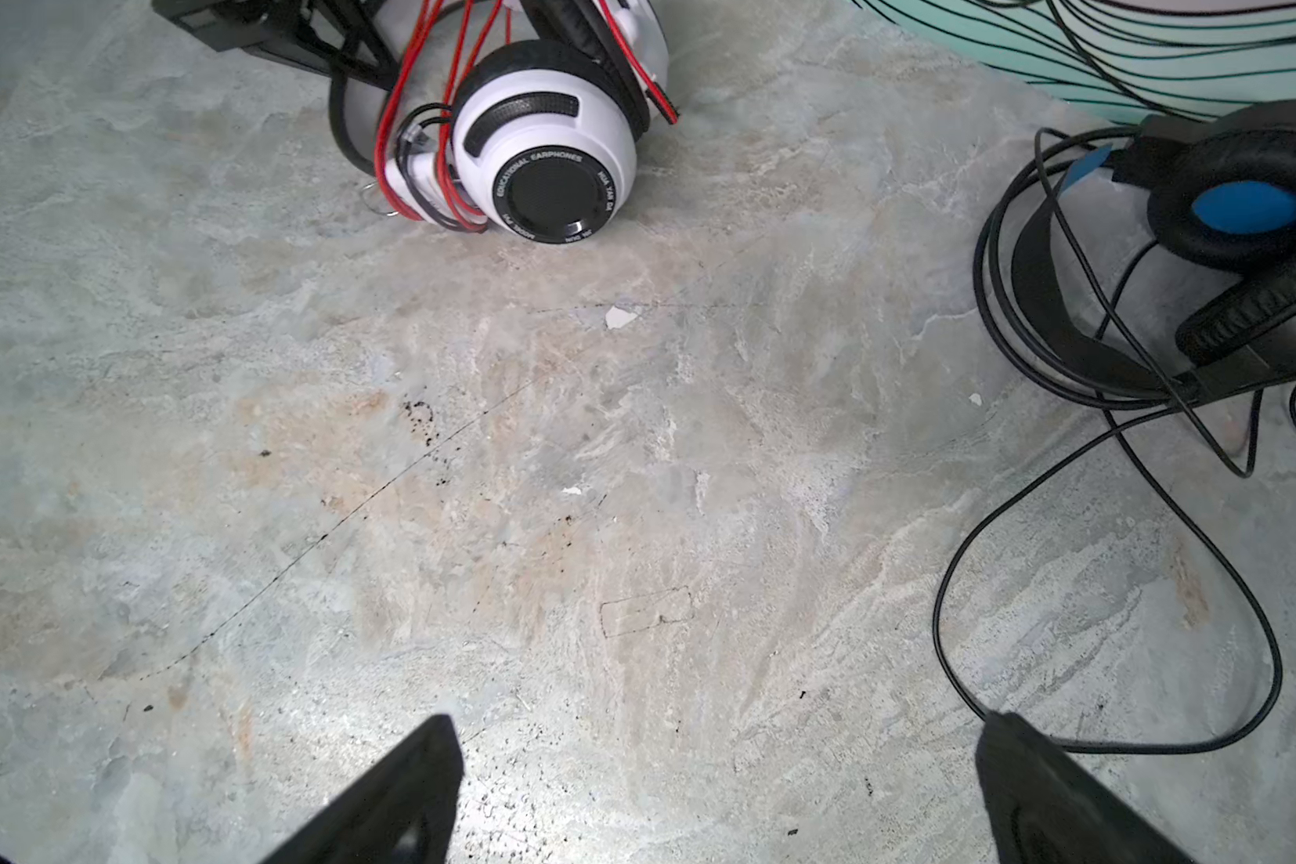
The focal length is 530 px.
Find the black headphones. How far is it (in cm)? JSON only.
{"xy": [1259, 182], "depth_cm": 32.0}
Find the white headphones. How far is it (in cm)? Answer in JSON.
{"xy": [550, 117], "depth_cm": 26.8}
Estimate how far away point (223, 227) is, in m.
0.356
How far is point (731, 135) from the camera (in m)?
0.394
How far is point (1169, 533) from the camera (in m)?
0.348
